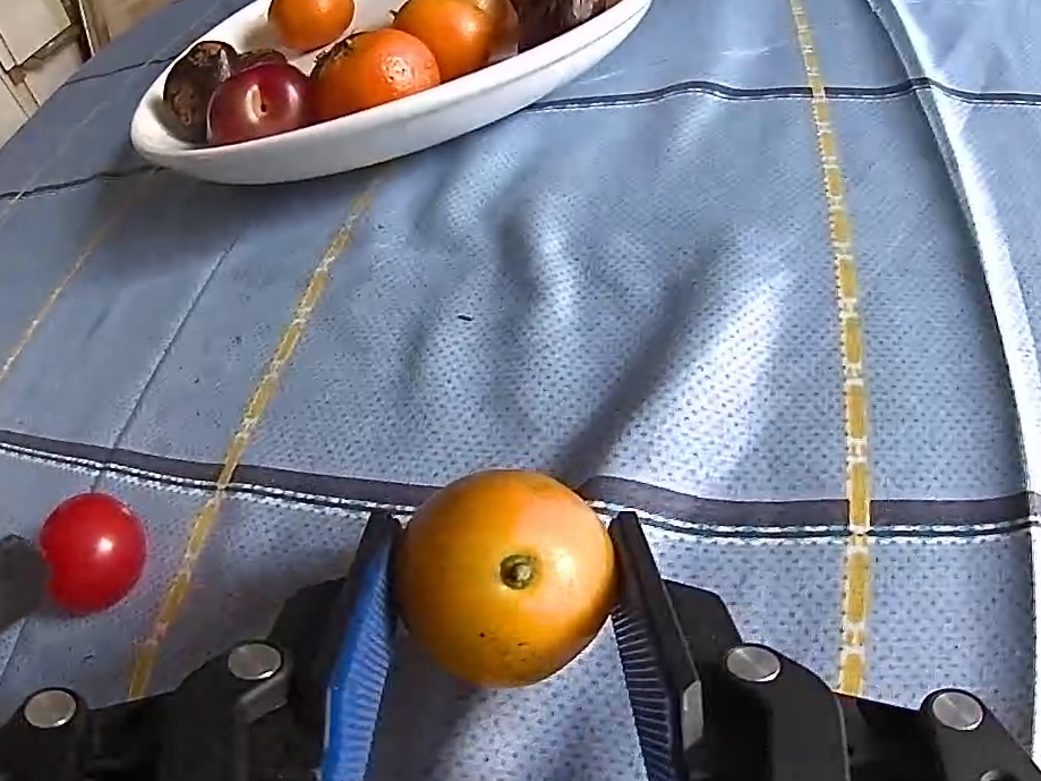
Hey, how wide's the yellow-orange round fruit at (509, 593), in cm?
Close to 3.4 cm.
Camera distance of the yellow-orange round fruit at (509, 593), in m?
It's about 0.097 m away.
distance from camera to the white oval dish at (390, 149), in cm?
It's about 22.2 cm away.
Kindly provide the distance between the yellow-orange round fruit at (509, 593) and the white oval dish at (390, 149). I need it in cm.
~16.6 cm
